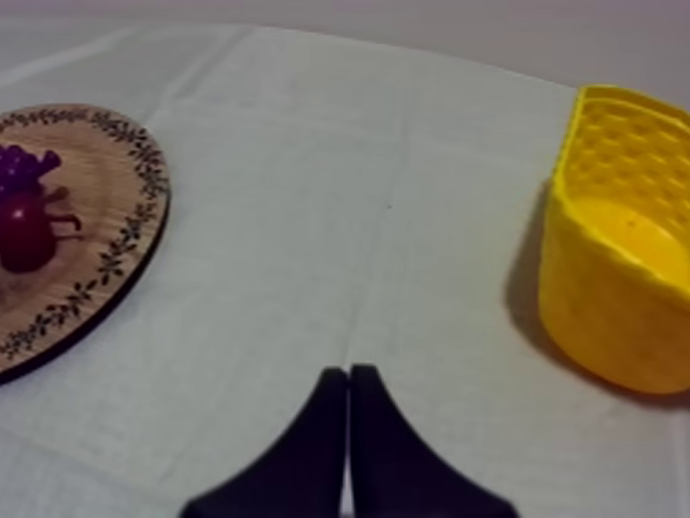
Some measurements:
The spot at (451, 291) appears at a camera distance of 34.6 centimeters.
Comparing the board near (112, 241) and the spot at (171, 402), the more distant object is the board near (112, 241).
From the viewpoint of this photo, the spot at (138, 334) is 29.9 centimeters away.
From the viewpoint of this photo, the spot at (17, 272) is 31.4 centimeters away.
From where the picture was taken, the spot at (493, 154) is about 46.0 centimeters away.
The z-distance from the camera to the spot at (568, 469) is 26.4 centimeters.
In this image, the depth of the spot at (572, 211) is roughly 24.8 centimeters.
